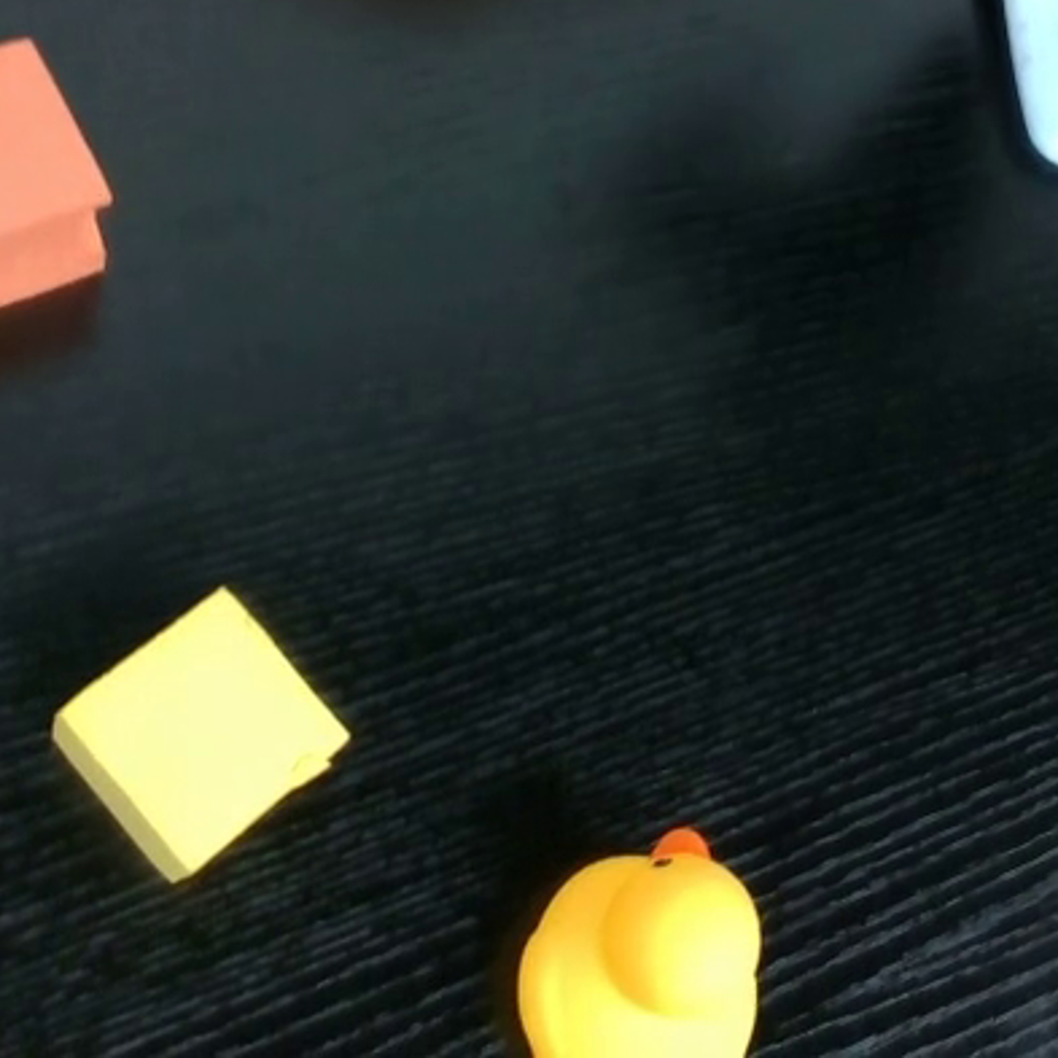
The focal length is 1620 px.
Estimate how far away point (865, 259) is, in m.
0.42
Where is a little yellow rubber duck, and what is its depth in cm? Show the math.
Pixel: (647, 948)
Opposite edges: (529, 943), (760, 943)
Size in the image = 760 − 529 = 231 px
True size ≈ 4.4 cm
Distance = focal length × true size / size in the image = 1620 × 4.4 / 231 = 30.9 cm
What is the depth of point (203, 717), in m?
0.28
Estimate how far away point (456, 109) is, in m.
0.39
